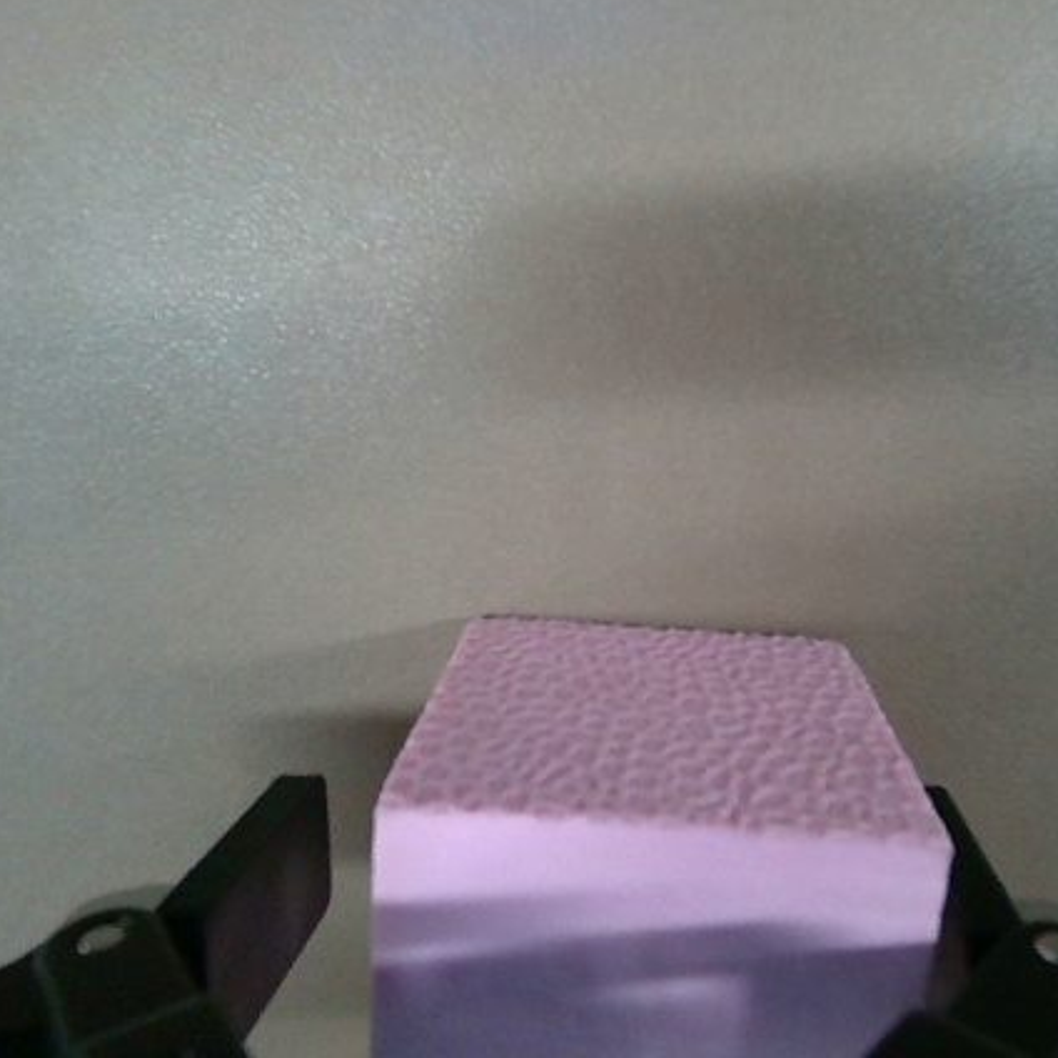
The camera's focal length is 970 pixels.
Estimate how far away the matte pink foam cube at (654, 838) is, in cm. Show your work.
True size ≈ 5.9 cm
Endpoints: (375, 838), (949, 838)
Size in the image = 949 − 375 = 574 px
Depth = focal length × true size / size in the image = 970 × 5.9 / 574 = 10.0 cm
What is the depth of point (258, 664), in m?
0.158
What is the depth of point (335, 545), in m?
0.154
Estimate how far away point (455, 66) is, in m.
0.141
